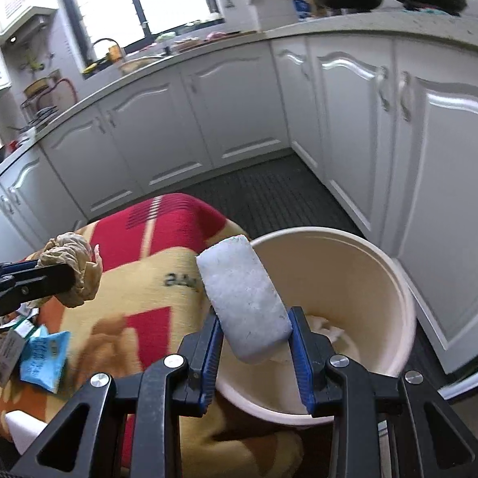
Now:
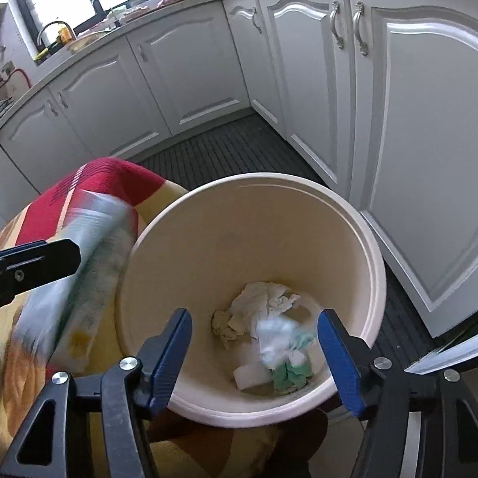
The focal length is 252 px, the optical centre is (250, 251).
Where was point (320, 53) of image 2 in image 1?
[365, 111]
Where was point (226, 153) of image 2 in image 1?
[266, 191]
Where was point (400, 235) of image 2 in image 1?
[424, 282]
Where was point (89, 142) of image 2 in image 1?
[133, 164]
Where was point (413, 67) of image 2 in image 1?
[447, 138]
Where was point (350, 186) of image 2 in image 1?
[382, 234]
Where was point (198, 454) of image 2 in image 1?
[256, 454]
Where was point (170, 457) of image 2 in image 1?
[239, 454]
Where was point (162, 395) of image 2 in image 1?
on the gripper
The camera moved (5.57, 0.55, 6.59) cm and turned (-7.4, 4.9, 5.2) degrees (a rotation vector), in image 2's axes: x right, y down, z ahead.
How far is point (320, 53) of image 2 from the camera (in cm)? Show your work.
Same point in image 1: (365, 111)
Lens distortion: too large to triangulate
Depth ≈ 42.7 cm
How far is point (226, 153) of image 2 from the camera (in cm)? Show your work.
Same point in image 1: (266, 191)
Lens distortion: too large to triangulate
Depth ≈ 111.0 cm
